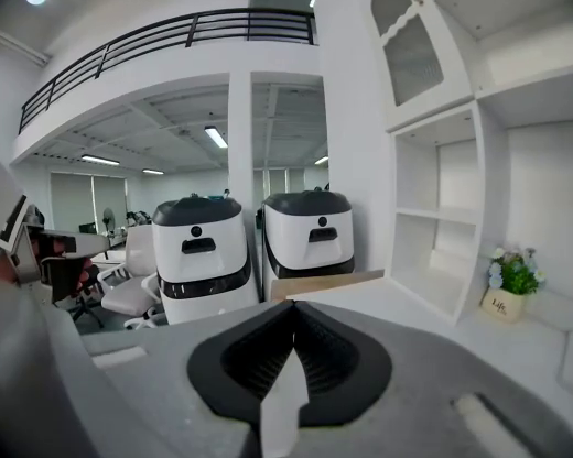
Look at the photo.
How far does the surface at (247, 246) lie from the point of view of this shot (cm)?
99
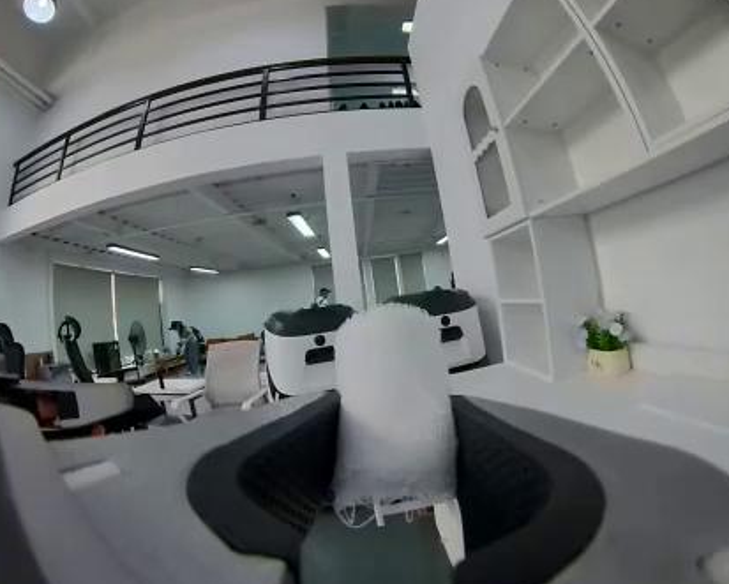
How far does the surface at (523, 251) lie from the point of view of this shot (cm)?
94
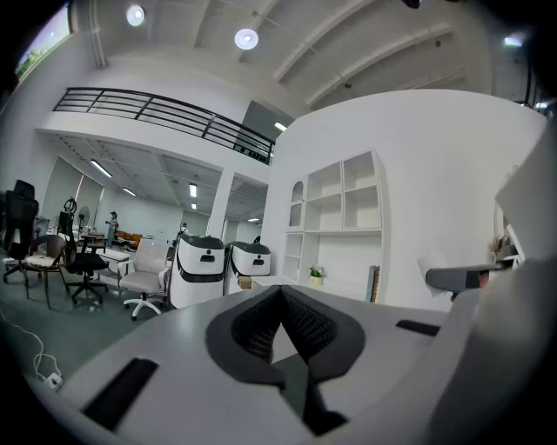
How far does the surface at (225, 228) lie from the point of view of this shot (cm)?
642
